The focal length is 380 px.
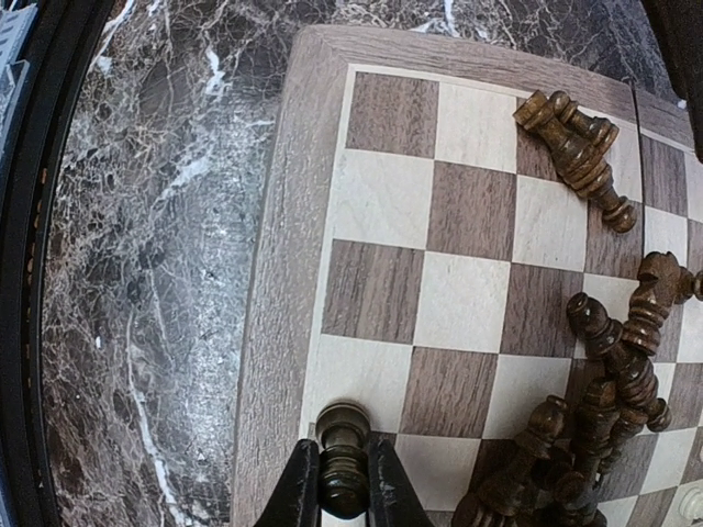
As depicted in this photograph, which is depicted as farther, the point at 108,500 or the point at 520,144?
the point at 108,500

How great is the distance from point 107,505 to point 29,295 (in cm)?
11.9

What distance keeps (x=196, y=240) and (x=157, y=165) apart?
0.134 ft

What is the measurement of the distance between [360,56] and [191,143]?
80mm

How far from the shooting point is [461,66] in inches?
4.73

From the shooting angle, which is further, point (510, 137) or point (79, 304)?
point (79, 304)

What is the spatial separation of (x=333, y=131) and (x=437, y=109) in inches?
1.46

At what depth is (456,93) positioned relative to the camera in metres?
0.12

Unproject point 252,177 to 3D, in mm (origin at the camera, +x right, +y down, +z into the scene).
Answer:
(-36, -35, 148)

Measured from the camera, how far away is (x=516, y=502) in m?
0.10

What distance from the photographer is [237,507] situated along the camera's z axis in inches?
4.63

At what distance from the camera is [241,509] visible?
0.385 feet

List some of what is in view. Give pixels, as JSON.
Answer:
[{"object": "dark pawn", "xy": [344, 439]}]

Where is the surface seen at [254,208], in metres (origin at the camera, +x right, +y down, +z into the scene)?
(-0.035, -0.023, 0.147)

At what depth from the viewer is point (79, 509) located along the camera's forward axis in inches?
5.71

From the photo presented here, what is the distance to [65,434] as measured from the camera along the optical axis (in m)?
0.15

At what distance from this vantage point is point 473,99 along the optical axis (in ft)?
0.39

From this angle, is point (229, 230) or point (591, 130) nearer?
point (591, 130)
